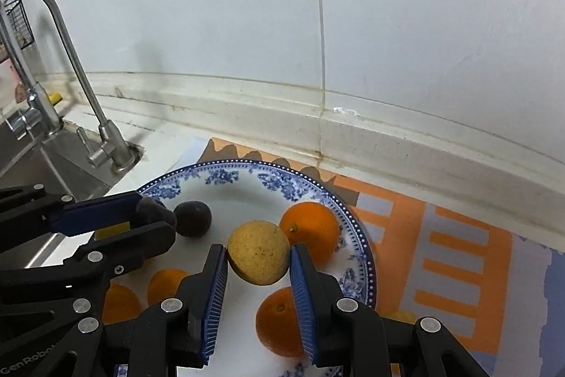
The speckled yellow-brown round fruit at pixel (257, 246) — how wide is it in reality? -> The speckled yellow-brown round fruit at pixel (257, 246): about 2.5 centimetres.
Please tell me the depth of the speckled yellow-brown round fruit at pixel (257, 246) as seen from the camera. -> The depth is 11.1 centimetres.
